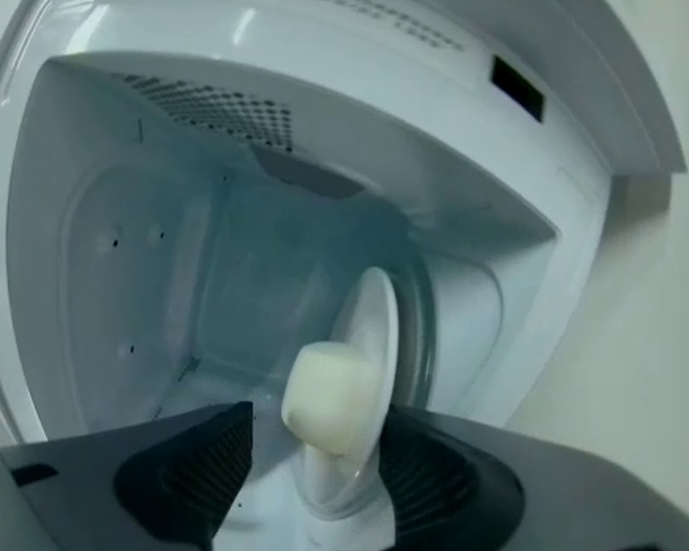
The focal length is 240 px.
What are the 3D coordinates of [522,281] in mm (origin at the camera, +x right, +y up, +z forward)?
(71, -2, 85)

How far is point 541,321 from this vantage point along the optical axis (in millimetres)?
82

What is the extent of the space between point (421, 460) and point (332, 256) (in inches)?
10.27

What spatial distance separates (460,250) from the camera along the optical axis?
118mm

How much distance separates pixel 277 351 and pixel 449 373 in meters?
0.276

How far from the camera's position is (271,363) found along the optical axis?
33.4 centimetres

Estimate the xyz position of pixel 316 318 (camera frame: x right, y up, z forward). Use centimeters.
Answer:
(-3.7, -5.8, 31.7)

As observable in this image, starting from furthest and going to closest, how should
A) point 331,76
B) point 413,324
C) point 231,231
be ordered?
point 231,231, point 413,324, point 331,76

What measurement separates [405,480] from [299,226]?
10.96 inches

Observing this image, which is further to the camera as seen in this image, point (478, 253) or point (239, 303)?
point (239, 303)

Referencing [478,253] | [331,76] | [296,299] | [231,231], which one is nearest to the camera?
[331,76]

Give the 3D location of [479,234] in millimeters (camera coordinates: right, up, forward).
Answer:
(64, 20, 106)

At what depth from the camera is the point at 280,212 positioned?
29.0 centimetres

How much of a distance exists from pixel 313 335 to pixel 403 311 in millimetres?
191

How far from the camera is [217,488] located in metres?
0.055

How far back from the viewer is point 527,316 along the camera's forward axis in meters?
0.084

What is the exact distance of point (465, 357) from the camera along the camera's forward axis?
10.3 cm

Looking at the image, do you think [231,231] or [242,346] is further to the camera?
[242,346]

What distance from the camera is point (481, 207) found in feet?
0.277

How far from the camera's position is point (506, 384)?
0.089m

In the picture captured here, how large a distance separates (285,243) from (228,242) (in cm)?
7.5

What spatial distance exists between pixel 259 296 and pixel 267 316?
3.2 cm

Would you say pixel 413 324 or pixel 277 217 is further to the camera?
pixel 277 217
